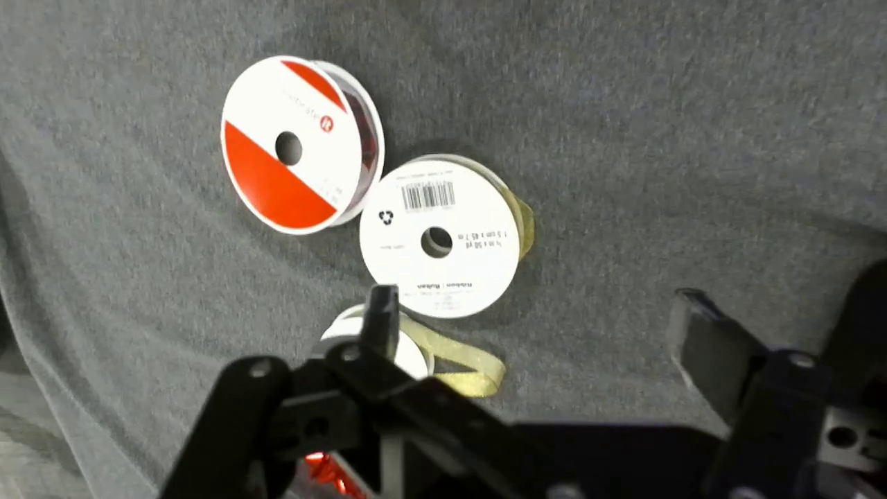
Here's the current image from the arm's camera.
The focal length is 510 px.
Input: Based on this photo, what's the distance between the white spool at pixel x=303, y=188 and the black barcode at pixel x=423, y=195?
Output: 7.1 cm
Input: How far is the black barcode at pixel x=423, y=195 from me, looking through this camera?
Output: 29.7 cm
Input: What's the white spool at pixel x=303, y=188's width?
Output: 9.7 cm
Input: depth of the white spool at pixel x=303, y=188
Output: 29.8 cm
